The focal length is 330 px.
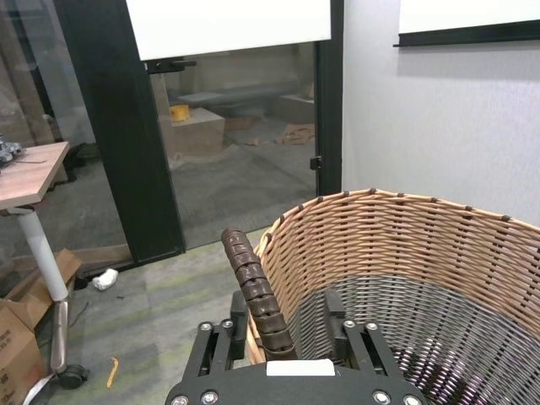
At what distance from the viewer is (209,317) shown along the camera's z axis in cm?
139.5

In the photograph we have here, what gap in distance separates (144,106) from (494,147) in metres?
1.441

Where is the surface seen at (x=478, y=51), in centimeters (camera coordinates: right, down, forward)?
(75.0, -54.6, 115.6)

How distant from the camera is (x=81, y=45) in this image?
52.51 inches

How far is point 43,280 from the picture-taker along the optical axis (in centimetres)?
133.4

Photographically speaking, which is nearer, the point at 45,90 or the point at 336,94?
the point at 45,90

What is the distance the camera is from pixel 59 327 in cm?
122.1

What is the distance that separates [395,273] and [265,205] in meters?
1.652

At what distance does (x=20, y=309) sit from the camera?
107.6 centimetres

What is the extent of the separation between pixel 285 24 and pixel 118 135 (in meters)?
0.971

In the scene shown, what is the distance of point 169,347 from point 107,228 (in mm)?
739

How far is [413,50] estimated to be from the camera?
1393 mm

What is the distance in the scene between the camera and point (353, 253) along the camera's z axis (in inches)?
15.04

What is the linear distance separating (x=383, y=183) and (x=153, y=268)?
129.9 centimetres

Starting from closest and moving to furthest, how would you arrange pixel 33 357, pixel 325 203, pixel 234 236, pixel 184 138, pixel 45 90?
pixel 234 236 → pixel 325 203 → pixel 33 357 → pixel 45 90 → pixel 184 138

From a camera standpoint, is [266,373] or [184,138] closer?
[266,373]

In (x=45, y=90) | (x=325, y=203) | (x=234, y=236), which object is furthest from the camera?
(x=45, y=90)

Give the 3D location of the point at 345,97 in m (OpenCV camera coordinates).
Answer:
(0.449, -0.615, 1.872)

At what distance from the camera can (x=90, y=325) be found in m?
1.389

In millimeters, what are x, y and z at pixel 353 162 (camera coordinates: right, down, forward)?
(517, -256, 1951)

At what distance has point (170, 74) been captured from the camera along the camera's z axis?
152.5 cm

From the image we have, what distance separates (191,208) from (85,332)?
76.9cm

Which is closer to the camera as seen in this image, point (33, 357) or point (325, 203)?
point (325, 203)
